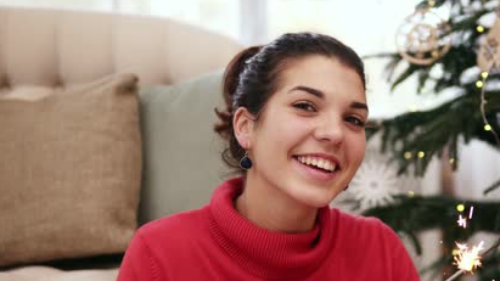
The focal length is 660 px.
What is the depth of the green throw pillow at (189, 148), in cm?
171.2
